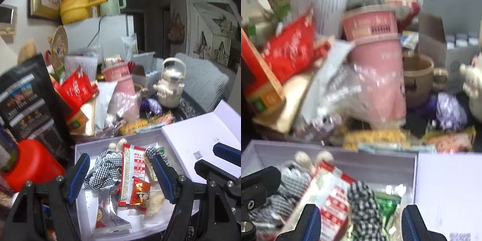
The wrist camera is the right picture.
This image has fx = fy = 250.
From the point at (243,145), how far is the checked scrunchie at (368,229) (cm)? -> Straight line: 23.5 centimetres.
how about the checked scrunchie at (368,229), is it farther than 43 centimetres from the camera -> no
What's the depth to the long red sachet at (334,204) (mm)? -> The depth is 262 millimetres.
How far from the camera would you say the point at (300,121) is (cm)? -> 35.7 centimetres, roughly.
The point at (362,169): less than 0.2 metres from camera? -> no
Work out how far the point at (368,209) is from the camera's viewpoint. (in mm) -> Approximately 226 millimetres.
